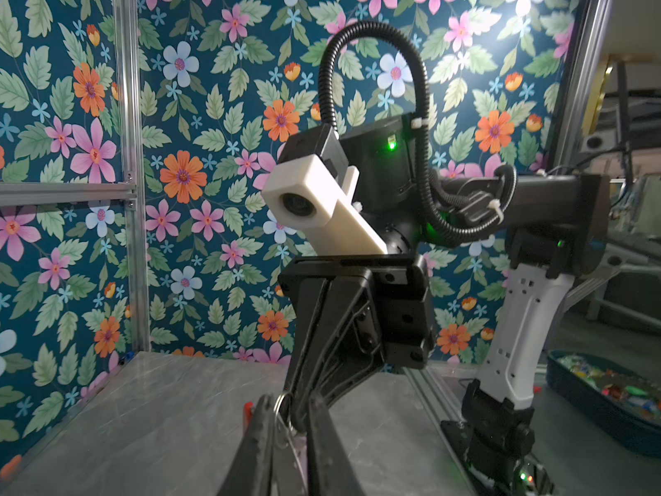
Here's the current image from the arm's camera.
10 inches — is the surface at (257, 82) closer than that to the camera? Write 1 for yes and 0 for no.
0
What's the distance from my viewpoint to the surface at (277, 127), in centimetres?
65.8 centimetres
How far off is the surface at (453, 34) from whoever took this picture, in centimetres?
66.1 centimetres
